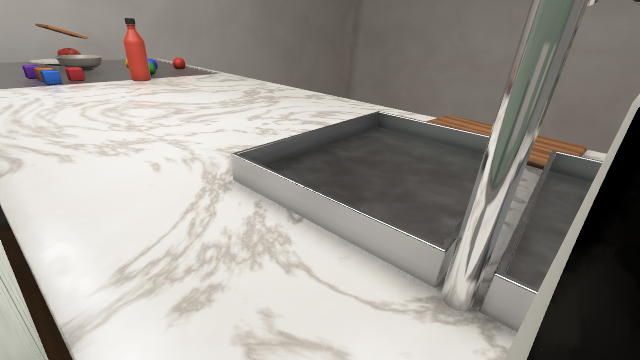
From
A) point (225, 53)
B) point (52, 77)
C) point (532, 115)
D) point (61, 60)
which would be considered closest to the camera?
point (532, 115)

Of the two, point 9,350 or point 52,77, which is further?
point 52,77

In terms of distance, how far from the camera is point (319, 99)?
3.540ft

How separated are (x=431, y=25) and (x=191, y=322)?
3523 millimetres

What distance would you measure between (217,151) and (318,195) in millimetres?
305

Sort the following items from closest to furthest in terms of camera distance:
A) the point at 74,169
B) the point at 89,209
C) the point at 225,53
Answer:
the point at 89,209, the point at 74,169, the point at 225,53

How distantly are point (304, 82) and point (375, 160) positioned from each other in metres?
2.889

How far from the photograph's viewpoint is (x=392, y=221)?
388 mm

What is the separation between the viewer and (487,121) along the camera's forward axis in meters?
3.028

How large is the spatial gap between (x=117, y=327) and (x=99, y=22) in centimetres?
219.1

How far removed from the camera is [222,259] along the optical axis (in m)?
0.319

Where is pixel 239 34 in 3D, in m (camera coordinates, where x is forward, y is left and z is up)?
(2.507, 0.661, 1.195)

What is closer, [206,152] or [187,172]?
[187,172]

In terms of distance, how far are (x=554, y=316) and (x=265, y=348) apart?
0.249 metres

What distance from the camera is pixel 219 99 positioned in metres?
0.993

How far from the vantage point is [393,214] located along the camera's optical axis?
404mm

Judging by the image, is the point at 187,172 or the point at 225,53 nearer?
the point at 187,172

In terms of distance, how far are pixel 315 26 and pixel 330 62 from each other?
0.457 metres

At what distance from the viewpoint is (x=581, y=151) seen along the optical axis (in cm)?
66.3

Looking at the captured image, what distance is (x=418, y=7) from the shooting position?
122.73 inches

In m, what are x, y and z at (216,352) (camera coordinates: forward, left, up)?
(0.228, 0.077, -0.129)

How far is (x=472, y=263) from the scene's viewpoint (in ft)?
0.825

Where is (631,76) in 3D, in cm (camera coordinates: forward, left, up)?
(230.4, -235.1, 78.1)
